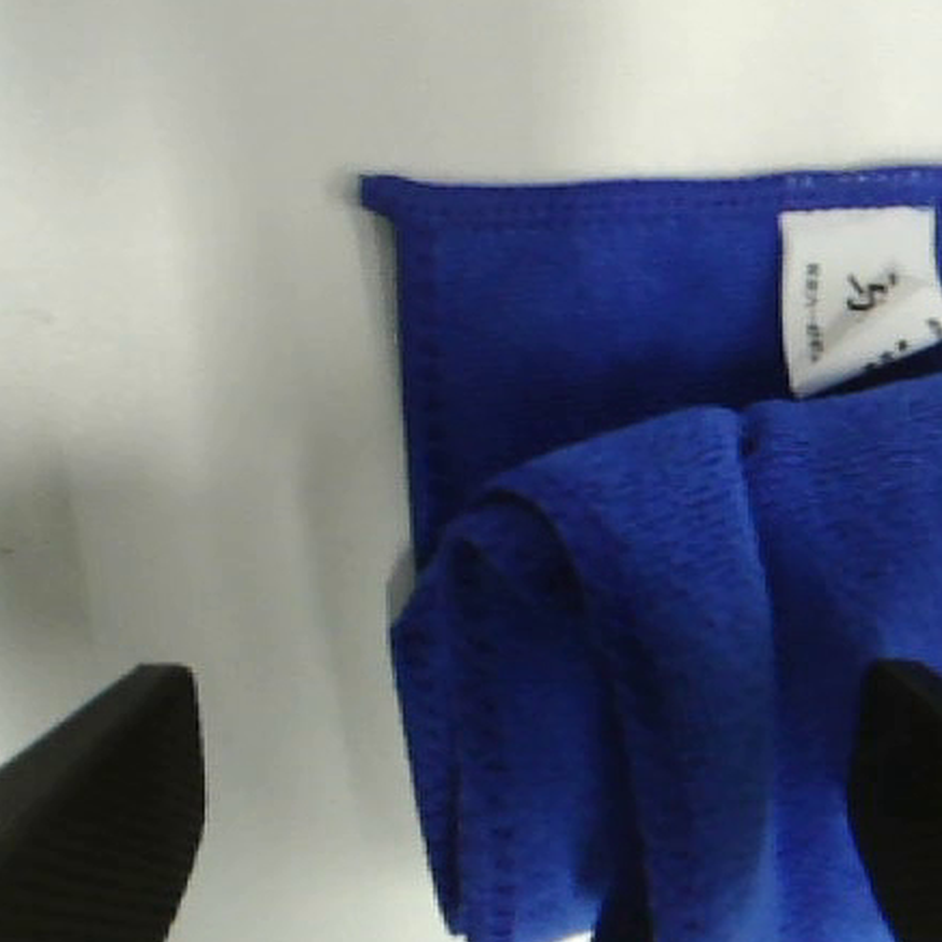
1. Which way and how far, horizontally and vertically, to line the fingers up with the small pale tag (m)? No need to be exact.
right: 0.05 metres, up: 0.04 metres
2. Looking down the gripper's axis, how far ahead of the tips is the small pale tag (m)? No need to be exact.
roughly 0.06 metres
